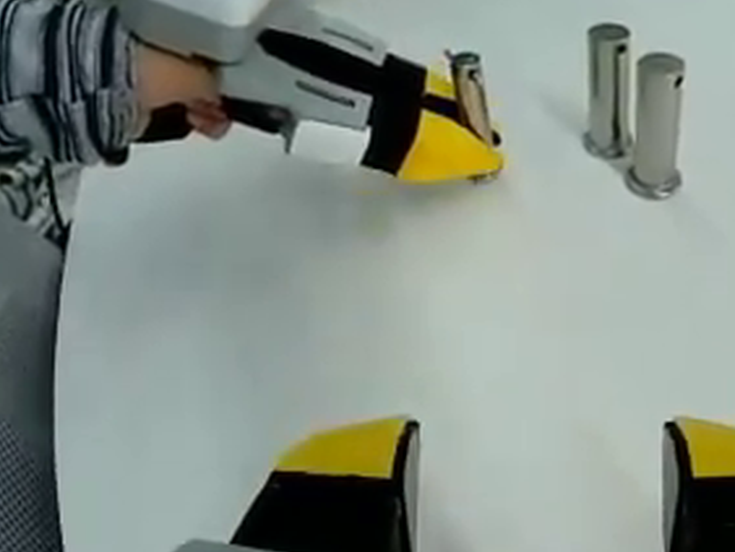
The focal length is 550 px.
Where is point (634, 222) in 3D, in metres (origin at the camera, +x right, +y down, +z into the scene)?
(0.114, -0.021, 0.217)

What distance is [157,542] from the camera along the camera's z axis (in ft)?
0.589

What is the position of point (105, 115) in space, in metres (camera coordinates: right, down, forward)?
(-0.111, -0.059, 0.203)

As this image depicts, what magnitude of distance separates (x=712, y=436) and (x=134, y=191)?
1.143 ft

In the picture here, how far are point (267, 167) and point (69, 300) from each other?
0.472 ft

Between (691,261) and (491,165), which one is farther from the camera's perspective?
(491,165)

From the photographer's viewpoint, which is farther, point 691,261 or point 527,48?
point 527,48

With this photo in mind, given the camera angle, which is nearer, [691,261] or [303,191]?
[691,261]

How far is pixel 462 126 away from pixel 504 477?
154 mm

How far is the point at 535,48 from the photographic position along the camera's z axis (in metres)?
0.339

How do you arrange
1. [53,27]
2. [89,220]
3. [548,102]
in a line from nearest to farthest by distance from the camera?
[53,27] → [548,102] → [89,220]

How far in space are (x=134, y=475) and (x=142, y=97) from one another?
0.151 meters

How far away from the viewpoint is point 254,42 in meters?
0.214

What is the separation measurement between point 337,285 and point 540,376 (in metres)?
0.097

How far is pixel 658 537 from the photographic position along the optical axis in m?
0.135

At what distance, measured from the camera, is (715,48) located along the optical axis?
29.1cm

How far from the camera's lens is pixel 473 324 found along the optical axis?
0.208 metres

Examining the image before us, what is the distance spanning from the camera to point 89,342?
0.260 metres

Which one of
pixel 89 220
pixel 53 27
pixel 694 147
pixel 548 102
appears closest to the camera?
pixel 53 27

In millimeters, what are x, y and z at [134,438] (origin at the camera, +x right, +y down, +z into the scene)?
(-102, 71, 214)

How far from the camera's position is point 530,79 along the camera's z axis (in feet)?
1.027

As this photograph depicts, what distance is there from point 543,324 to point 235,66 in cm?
15.4

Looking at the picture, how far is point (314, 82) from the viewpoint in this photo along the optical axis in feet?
0.718
